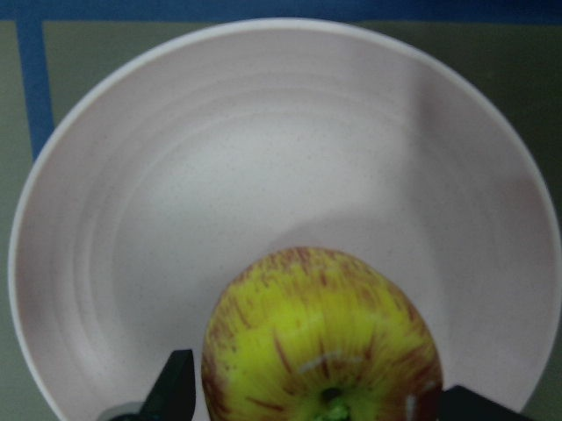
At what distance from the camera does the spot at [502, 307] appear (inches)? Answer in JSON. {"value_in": 6.1}
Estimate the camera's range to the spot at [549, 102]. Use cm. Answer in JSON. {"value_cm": 15.3}
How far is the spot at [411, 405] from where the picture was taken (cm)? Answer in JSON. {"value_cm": 11.4}
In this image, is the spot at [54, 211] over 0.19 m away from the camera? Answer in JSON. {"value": false}
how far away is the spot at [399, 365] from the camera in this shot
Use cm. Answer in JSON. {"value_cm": 11.2}
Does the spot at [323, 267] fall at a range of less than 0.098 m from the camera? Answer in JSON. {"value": false}
